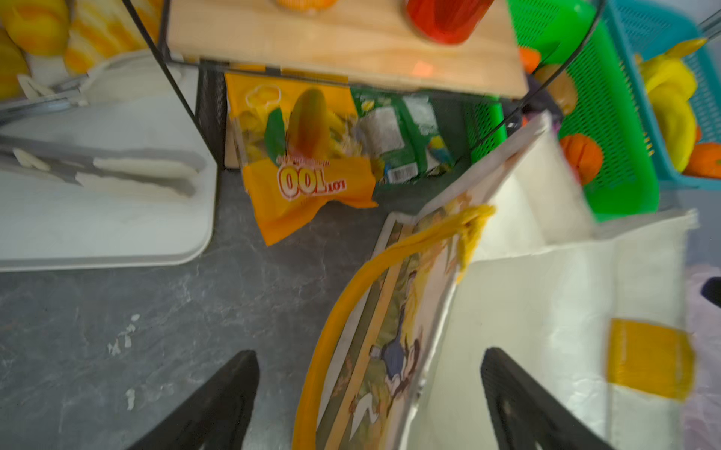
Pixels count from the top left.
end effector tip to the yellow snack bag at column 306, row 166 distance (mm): 194
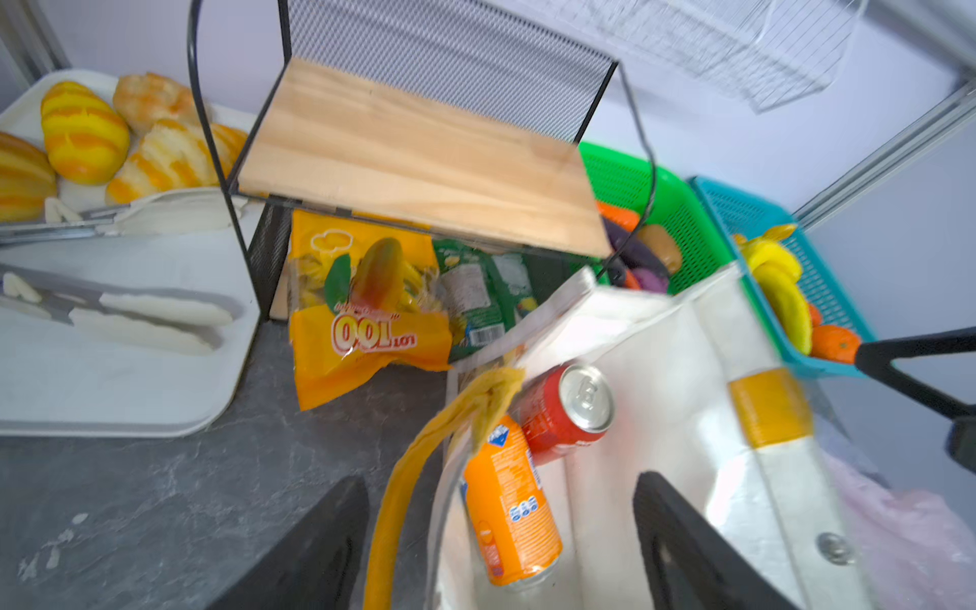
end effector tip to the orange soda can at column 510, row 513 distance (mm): 200
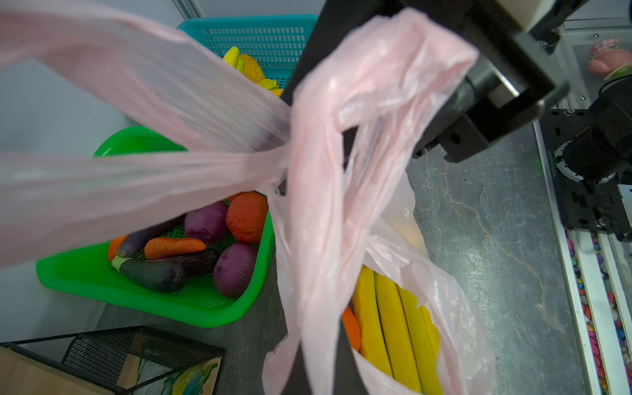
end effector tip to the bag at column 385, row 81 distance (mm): 88
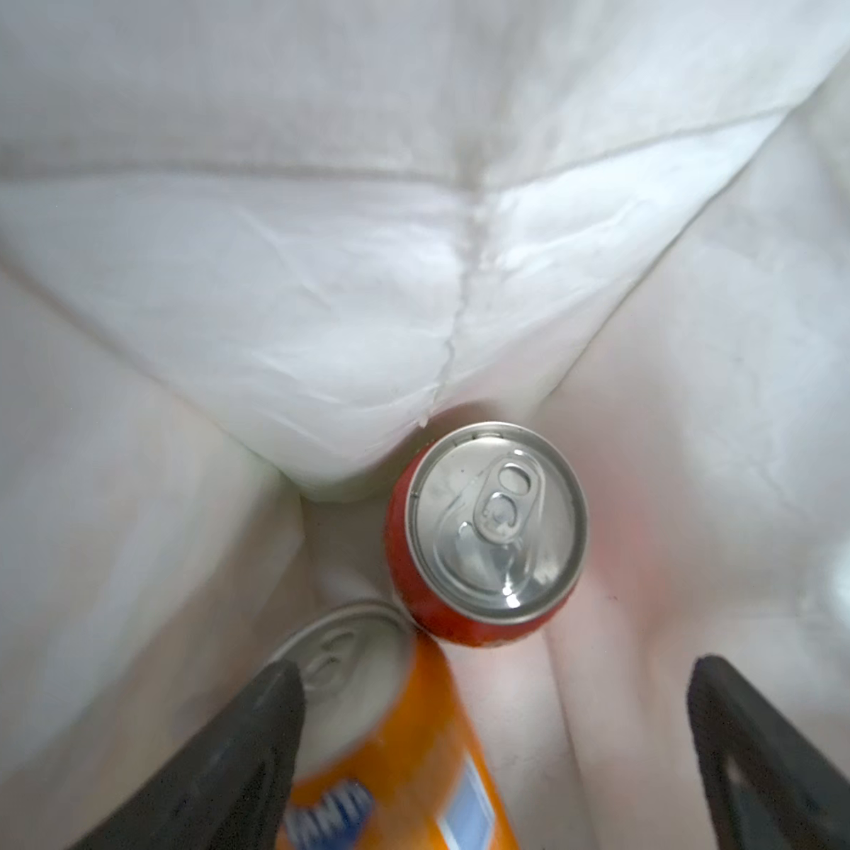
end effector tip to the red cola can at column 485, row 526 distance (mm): 47
